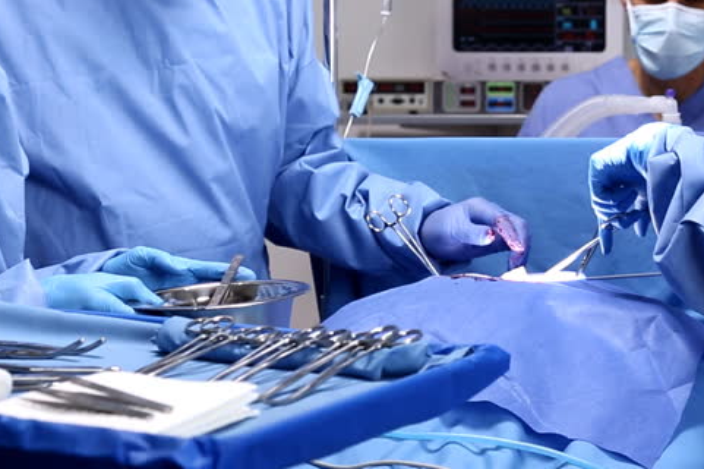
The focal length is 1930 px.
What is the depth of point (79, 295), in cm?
190.6
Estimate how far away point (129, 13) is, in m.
2.373
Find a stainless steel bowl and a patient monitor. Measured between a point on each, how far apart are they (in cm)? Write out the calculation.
Stainless steel bowl: at (233, 302), depth ≈ 205.6 cm
Patient monitor: at (527, 0), depth ≈ 380.1 cm
Difference across the image ≈ 53.7 cm
Depth difference = 380.1 - 205.6 = 174.5 cm
Straight-line distance = sqrt(difference across the image^2 + depth difference^2) = sqrt(53.7^2 + 174.5^2) = 182.6 cm
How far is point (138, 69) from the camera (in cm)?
235.2
